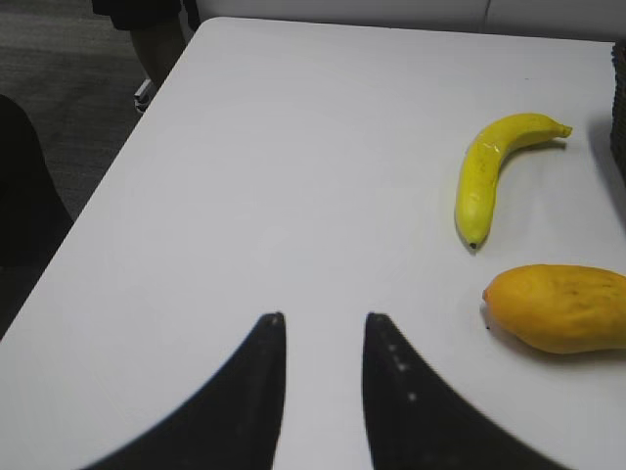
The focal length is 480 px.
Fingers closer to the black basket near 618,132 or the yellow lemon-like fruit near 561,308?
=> The yellow lemon-like fruit.
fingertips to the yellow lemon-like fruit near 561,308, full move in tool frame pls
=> Right: 148 mm / down: 82 mm / forward: 159 mm.
